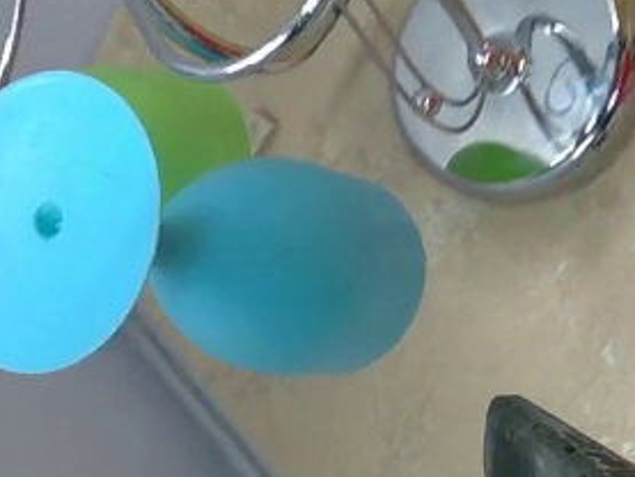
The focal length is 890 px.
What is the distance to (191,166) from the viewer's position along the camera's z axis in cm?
36.0

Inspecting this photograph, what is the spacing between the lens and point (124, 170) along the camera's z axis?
20.9 centimetres

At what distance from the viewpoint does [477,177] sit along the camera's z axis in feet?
1.65

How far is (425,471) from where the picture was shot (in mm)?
537

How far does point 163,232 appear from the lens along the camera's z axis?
263 mm

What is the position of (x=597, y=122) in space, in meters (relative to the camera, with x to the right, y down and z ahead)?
(0.142, -0.059, 0.465)

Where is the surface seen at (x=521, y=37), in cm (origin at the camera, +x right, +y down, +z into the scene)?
(10.9, -10.7, 48.9)

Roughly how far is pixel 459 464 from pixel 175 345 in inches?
9.94

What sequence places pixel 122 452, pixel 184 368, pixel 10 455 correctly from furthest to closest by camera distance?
pixel 184 368 → pixel 122 452 → pixel 10 455

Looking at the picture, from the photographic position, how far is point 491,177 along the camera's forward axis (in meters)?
0.50

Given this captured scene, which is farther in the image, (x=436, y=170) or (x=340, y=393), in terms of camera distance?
(x=340, y=393)

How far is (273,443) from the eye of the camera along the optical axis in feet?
2.00

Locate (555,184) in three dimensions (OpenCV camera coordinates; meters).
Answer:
(0.126, -0.028, 0.483)

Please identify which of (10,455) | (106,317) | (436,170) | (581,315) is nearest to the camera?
(106,317)

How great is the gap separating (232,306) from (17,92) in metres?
0.09

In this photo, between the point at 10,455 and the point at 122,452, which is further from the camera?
the point at 122,452

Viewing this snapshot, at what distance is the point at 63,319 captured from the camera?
0.699 ft

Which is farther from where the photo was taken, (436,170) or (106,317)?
(436,170)

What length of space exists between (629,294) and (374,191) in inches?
7.83

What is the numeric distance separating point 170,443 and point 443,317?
253 mm

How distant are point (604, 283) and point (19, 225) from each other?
33.8 centimetres

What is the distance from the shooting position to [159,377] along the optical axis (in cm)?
70.8

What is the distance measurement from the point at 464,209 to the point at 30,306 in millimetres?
346
